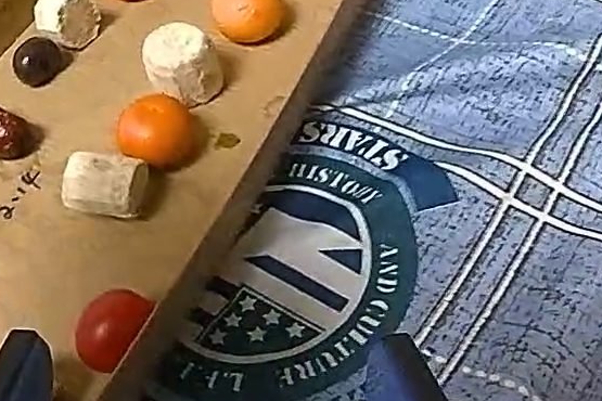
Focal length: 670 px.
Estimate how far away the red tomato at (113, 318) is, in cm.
23.9
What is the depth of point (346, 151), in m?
0.28
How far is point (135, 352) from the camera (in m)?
0.21
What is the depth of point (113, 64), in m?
0.35
